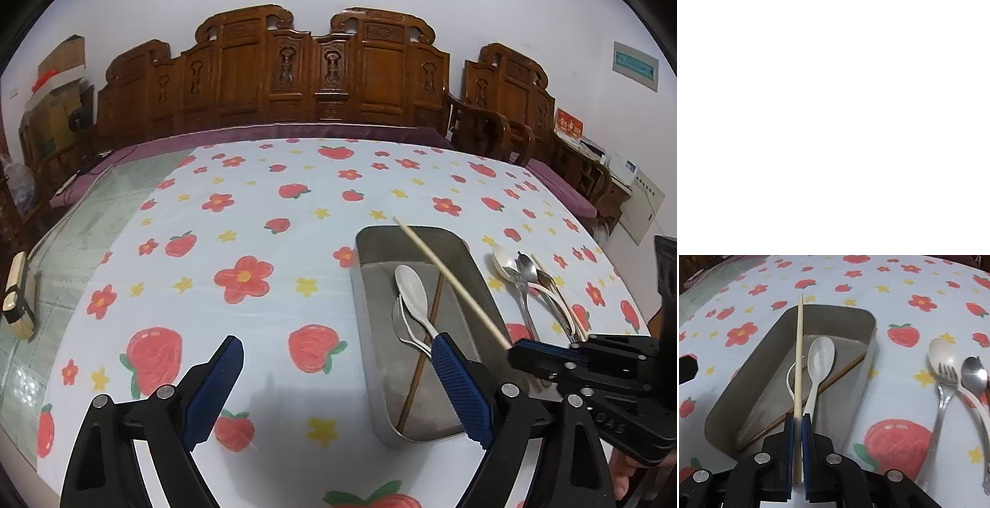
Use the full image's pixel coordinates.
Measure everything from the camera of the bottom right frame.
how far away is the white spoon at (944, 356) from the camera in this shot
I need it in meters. Approx. 0.218 m
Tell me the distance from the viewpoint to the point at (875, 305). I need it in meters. Approx. 0.324 m
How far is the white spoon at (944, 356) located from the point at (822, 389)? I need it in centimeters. Approx. 15.7 cm
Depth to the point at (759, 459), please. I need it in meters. Approx. 0.075 m
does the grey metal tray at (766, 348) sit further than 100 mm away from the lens Yes
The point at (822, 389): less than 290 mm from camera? Yes
